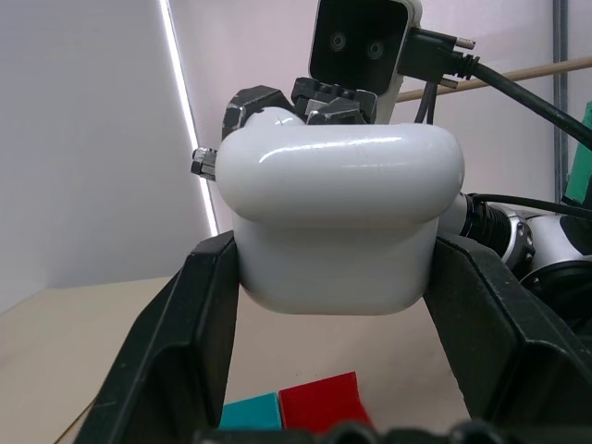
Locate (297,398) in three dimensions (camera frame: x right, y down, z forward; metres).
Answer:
(0.002, 0.148, 0.310)

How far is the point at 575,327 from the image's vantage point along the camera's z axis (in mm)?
253

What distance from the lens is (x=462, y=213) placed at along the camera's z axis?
26.3 centimetres

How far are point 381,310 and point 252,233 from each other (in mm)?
38

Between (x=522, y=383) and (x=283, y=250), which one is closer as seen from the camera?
(x=522, y=383)

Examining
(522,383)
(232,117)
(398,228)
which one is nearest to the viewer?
(522,383)

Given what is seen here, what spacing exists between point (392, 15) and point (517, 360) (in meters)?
0.15

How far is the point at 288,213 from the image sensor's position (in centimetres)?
7.4

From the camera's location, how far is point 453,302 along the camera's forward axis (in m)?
0.08

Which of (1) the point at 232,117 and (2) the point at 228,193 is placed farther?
(1) the point at 232,117

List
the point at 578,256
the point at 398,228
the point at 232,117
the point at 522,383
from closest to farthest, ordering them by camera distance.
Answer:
the point at 522,383, the point at 398,228, the point at 232,117, the point at 578,256

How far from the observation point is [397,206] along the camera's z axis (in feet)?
0.23

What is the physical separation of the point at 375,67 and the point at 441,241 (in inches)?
4.34

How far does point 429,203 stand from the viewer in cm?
7.2

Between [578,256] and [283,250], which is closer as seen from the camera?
[283,250]

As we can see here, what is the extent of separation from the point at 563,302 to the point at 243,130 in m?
0.27

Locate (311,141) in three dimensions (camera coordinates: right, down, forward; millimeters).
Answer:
(3, -17, 73)

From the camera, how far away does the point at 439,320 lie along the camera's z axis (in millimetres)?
85

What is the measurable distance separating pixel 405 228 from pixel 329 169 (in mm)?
25

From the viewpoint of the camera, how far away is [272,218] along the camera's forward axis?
76 millimetres

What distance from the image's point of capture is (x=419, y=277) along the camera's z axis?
8.7 cm

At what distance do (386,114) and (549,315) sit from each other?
5.45 inches

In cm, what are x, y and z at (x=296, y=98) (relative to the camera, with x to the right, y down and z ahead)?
(0.1, -5.8, 16.9)
